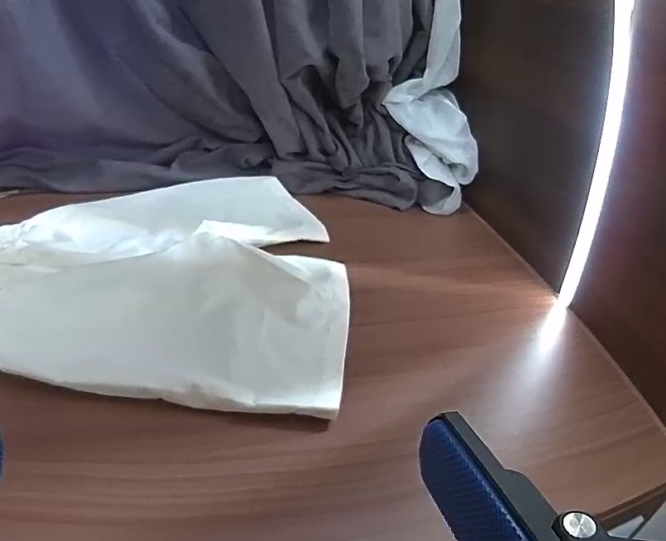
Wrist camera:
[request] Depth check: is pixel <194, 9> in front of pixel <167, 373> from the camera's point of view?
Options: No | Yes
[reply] No
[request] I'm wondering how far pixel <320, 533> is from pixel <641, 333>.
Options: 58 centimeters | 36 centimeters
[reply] 36 centimeters
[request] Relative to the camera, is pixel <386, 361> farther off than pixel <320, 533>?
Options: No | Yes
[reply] Yes
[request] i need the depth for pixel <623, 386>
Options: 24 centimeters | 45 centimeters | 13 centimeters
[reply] 45 centimeters
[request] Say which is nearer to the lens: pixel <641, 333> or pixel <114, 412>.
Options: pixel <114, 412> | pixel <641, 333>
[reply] pixel <114, 412>
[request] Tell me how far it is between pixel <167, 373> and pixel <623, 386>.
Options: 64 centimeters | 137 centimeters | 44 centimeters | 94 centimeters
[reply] 44 centimeters
